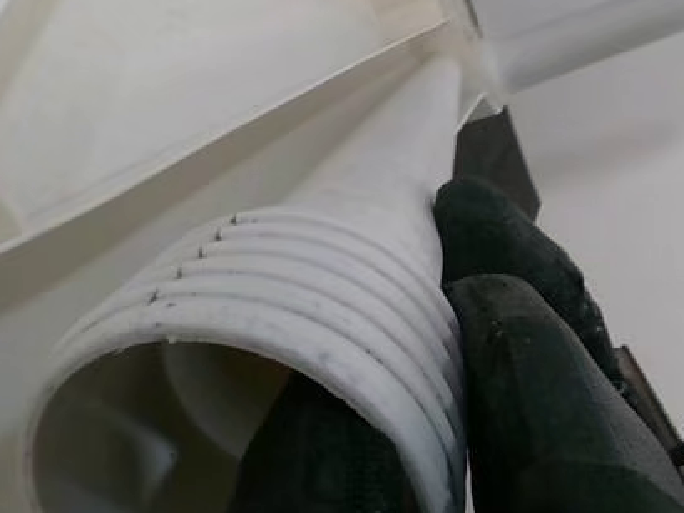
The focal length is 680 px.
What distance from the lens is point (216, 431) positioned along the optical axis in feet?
0.294

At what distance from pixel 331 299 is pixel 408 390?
11 mm

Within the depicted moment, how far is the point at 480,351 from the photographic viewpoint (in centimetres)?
6.9

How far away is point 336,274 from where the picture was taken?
69mm

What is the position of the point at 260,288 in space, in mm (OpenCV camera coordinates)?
(-8, 3, 64)

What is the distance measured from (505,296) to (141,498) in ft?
0.159

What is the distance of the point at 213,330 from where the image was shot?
0.061 m

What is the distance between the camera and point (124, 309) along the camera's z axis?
65 mm

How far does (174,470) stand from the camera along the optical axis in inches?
3.31

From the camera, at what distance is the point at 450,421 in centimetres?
6.7

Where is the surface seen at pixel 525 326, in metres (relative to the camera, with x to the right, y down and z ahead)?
(0.019, 0.007, 0.071)

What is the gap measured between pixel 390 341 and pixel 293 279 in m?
0.011

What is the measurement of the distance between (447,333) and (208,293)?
1.05 inches

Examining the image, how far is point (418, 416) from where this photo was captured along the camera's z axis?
6.3 cm

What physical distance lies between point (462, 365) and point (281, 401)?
2.1 centimetres

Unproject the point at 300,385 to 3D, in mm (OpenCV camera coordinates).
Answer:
(-4, 12, 62)

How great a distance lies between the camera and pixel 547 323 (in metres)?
0.072
